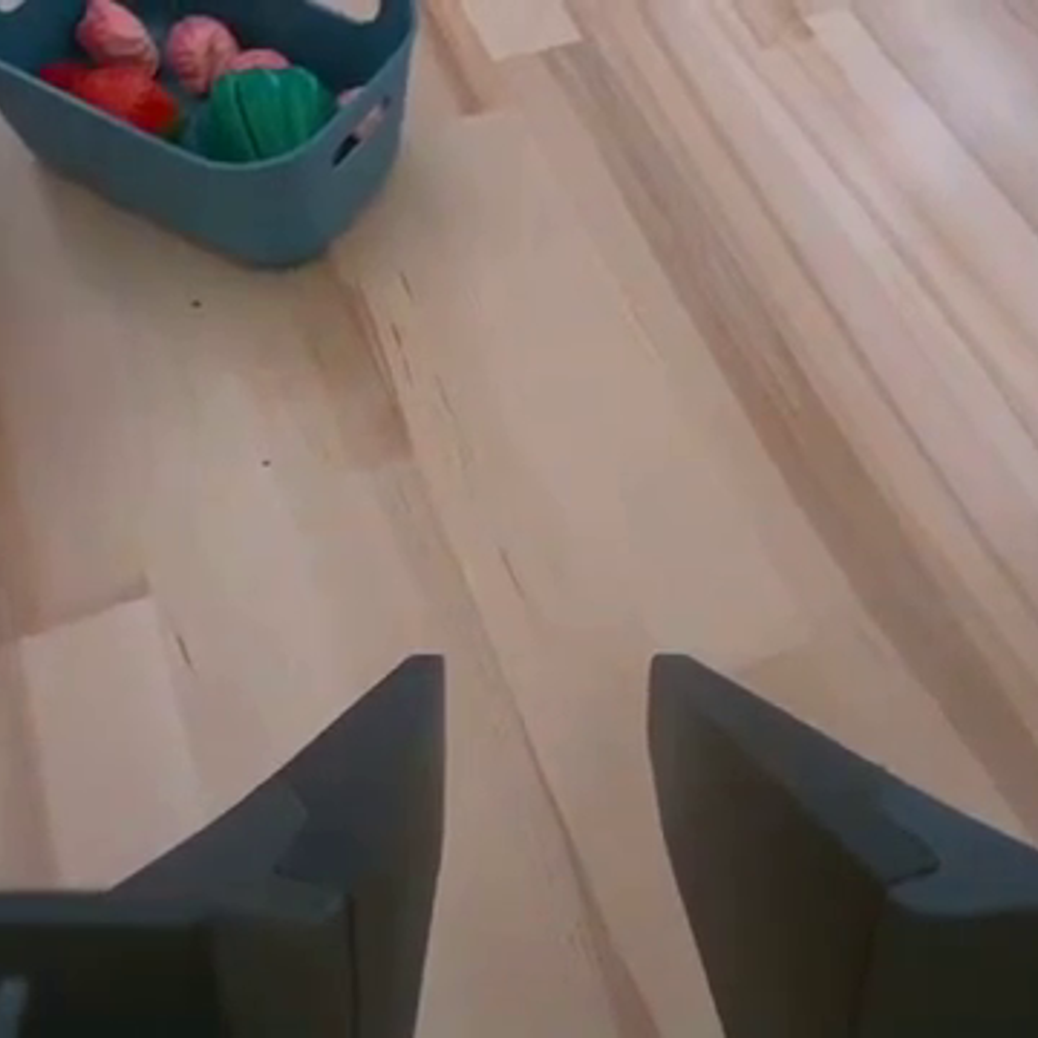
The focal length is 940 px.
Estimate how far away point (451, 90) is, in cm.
38.1
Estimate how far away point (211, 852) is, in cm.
6.2
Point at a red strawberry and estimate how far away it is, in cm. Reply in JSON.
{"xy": [116, 87], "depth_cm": 33.6}
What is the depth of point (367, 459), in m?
0.31
